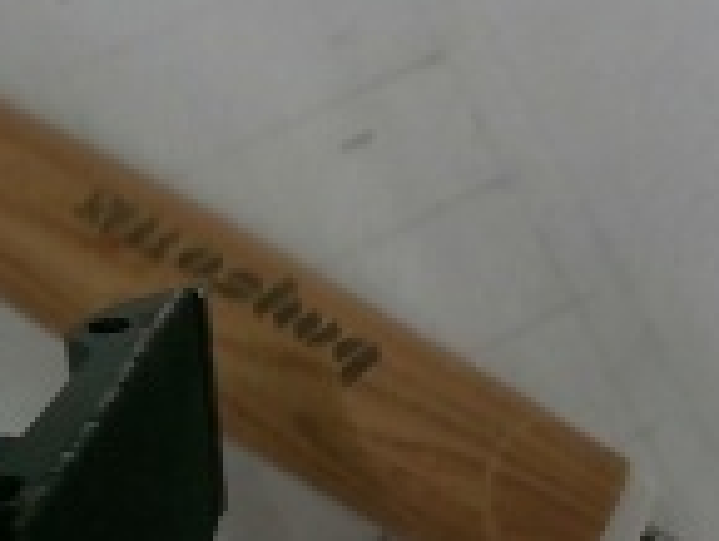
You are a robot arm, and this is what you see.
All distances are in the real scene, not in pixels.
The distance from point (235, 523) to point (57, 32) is 7 cm.
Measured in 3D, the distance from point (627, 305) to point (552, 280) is 1 cm.
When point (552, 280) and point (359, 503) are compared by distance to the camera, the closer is point (359, 503).
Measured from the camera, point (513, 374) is 13 cm away.
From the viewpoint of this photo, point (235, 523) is 13 cm away.
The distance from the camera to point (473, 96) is 14 cm.
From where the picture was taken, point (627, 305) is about 14 cm away.
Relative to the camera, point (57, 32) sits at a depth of 14 cm.
